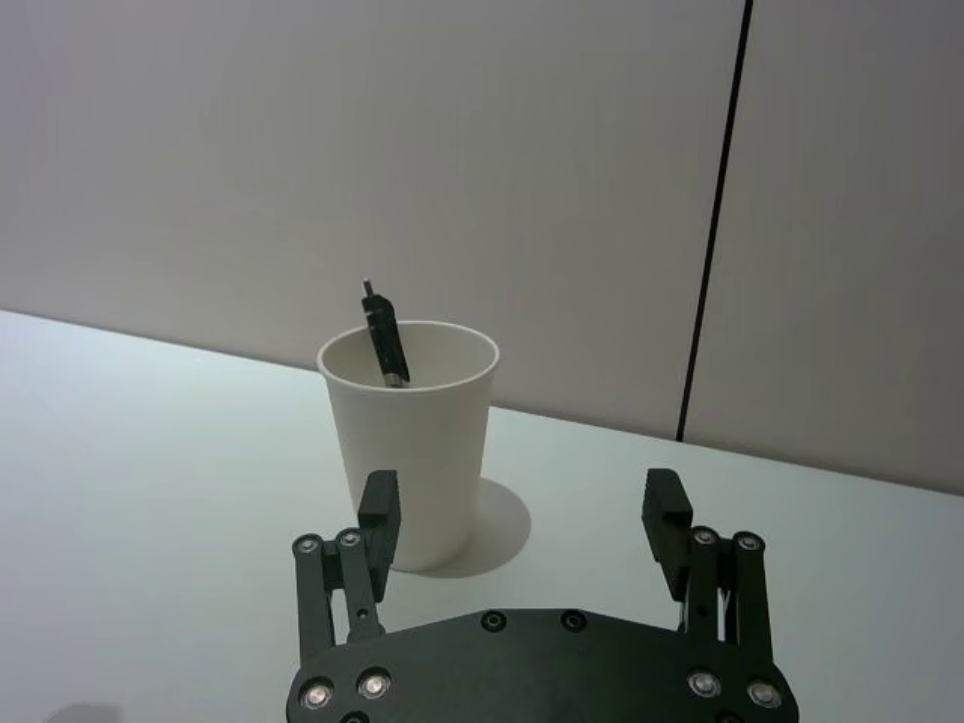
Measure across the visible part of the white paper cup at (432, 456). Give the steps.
Actual size: about 12.8 cm
Endpoints: (399, 323), (457, 552)
Apparent size = sqrt((457 - 399)^2 + (552 - 323)^2) = 236 px
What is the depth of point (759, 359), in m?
0.401
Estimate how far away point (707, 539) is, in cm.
14.7
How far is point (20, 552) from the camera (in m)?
0.318
